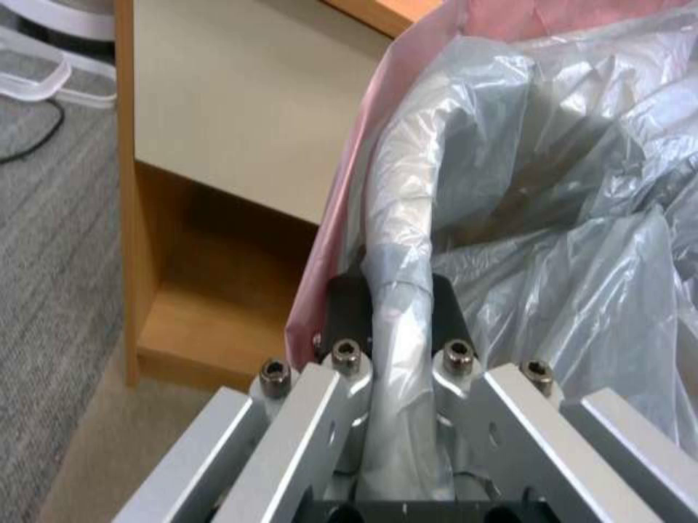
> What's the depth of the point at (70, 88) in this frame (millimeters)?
761
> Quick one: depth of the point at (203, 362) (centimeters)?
46.2
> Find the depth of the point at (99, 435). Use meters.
0.426
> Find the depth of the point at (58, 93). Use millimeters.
739
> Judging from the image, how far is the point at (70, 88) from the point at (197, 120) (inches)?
27.3
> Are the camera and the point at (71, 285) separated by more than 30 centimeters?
Yes.
